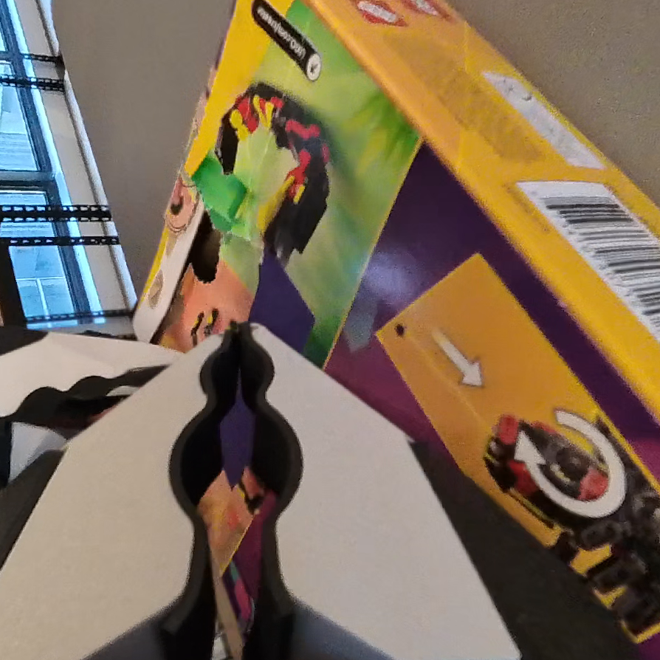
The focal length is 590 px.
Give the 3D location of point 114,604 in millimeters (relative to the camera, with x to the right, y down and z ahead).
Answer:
(-26, 33, 65)

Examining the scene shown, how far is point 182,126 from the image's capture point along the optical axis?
0.865 ft

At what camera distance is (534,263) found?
0.089 metres

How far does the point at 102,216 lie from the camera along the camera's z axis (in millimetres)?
1695

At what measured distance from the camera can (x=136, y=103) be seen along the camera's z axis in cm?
30.1

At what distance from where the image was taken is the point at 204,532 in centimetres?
7.7

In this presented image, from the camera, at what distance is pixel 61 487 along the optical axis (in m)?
0.082

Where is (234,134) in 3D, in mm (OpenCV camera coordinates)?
(-25, -46, 145)

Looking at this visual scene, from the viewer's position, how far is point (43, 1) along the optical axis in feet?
9.246

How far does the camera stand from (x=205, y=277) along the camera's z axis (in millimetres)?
167

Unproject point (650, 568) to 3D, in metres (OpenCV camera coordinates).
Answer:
(0.038, 0.030, 0.078)

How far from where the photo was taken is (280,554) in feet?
0.246
